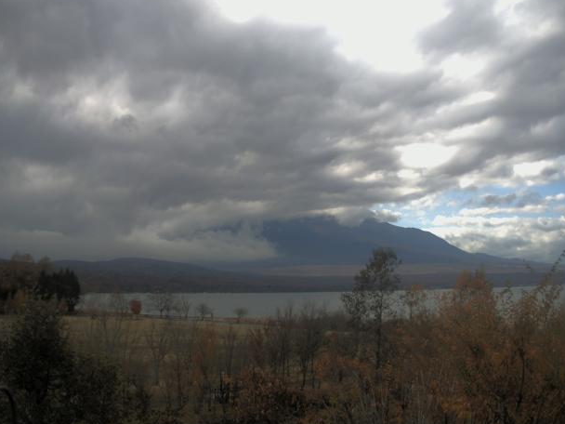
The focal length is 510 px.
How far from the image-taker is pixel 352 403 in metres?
13.4

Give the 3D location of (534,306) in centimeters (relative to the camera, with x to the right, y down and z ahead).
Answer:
(632, 237, 1274)

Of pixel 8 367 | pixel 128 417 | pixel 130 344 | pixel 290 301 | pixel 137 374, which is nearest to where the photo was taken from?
pixel 8 367

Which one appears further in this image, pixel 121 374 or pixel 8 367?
pixel 121 374

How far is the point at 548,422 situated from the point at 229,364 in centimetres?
2041

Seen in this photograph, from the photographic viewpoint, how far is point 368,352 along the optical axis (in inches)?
1178

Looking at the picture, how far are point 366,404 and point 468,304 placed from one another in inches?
289

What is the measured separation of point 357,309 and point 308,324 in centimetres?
529

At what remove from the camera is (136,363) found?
2566 centimetres

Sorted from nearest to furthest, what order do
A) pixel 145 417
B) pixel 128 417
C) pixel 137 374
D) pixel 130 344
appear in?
pixel 128 417 < pixel 145 417 < pixel 137 374 < pixel 130 344

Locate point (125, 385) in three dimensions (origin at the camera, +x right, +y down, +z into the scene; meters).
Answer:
(-5.39, 5.98, 17.41)

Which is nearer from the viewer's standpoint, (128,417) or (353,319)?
(128,417)

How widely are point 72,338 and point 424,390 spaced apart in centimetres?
1262

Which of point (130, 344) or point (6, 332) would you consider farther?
point (130, 344)

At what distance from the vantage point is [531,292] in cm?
1337

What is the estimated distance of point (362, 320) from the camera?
104ft

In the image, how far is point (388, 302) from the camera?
31502 millimetres

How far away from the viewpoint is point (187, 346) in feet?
93.4

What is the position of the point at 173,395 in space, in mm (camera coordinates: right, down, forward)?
(-5794, 9750, 26839)

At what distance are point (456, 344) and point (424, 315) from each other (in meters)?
18.7

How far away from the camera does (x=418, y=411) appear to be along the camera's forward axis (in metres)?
9.25

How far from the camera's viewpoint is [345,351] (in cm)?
3103

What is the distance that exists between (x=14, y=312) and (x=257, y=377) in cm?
1174
